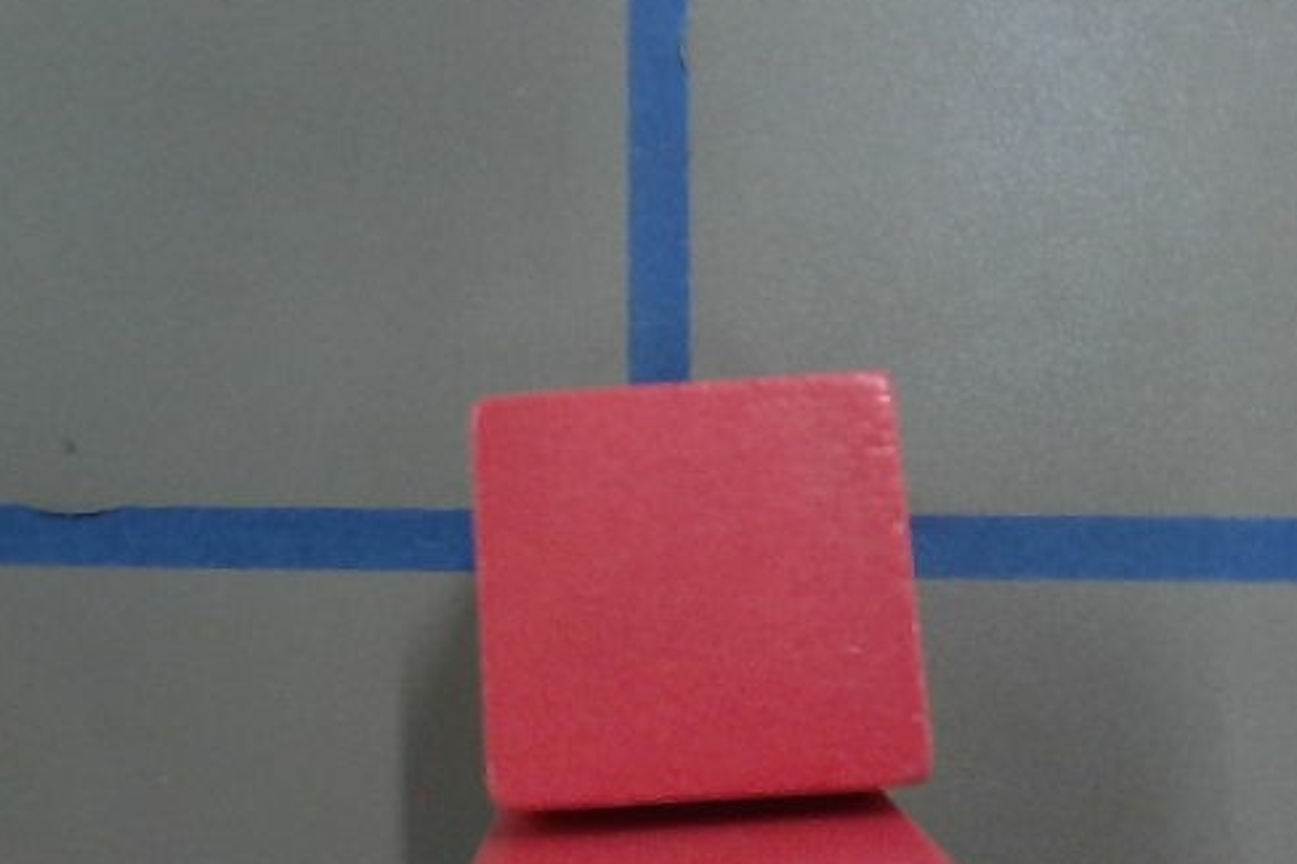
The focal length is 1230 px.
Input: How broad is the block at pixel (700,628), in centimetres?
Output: About 5.1 cm.
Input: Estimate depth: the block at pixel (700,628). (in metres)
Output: The block at pixel (700,628) sits about 0.144 m away.
